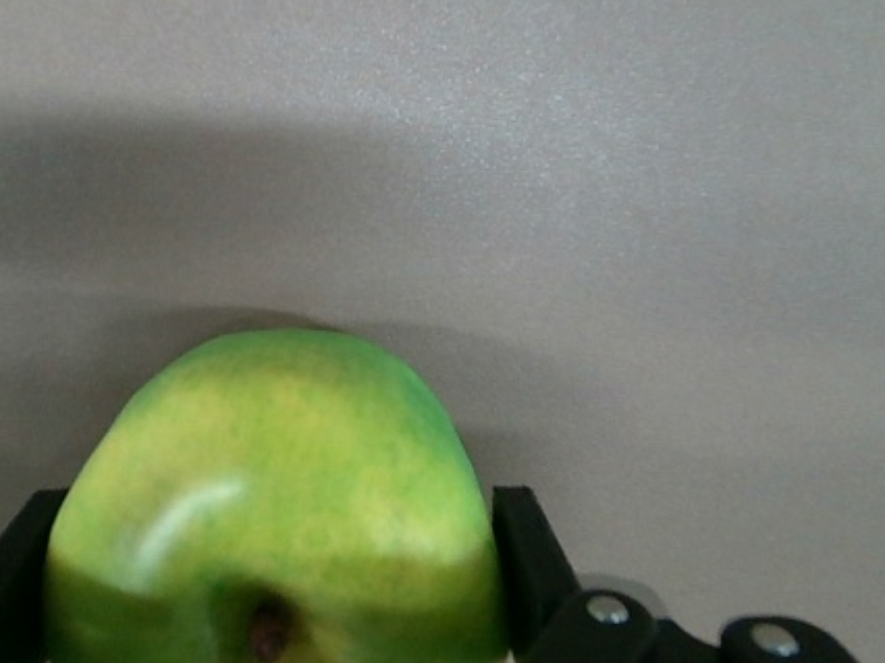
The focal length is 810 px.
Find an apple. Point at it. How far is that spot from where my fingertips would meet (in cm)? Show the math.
Where the fingertips would meet: at (284, 512), depth ≈ 16.4 cm
Apple: at (275, 539), depth ≈ 12.3 cm
Ahead = object depth - fingertip depth = 12.3 - 16.4 = -4.1 cm
Right of the fingertips ≈ 0.1 cm
Down from the fingertips ≈ -1.1 cm
Straight-line distance = √(ahead² + right² + down²) = √((-4.1)² + 0.1² + (-1.1)²) = 4.2 cm
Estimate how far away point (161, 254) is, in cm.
17.6
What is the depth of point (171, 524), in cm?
12.4
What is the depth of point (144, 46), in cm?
17.2
